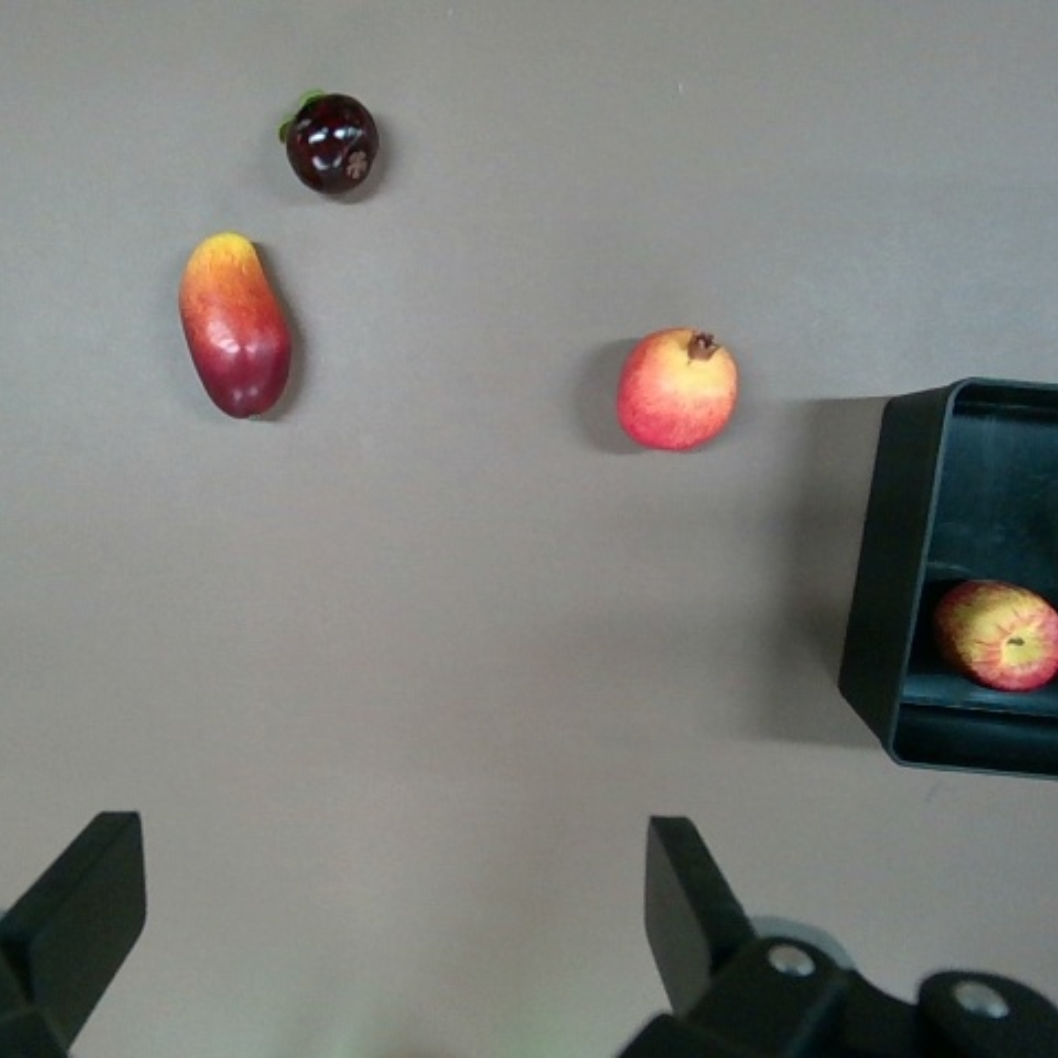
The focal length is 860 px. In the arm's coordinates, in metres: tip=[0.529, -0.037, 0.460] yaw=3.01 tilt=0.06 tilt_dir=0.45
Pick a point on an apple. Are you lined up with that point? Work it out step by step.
Apple: pixel (677, 386)
Where the gripper would land: (464, 547)
Offset right in the picture ≈ 0.137 m
Offset up in the picture ≈ 0.108 m
Picture right, in the arm's axes = (cos(yaw), sin(yaw)) = (cos(3.01), sin(3.01)) = (-0.991, 0.131)
Picture up, in the arm's axes = (-sin(yaw), cos(yaw)) = (-0.131, -0.991)
Move = offset right × picture right + offset up × picture up = 0.137 × (-0.991, 0.131) + 0.108 × (-0.131, -0.991) = (-0.150, -0.089) m
Goal = tip + move = (0.529, -0.037) + (-0.150, -0.089) = (0.379, -0.126) m
Distance to move = √((-0.150)² + (-0.089)²) = 0.174 m
Lined up (within 0.02 m)? 0.174 ≥ 0.02, so no
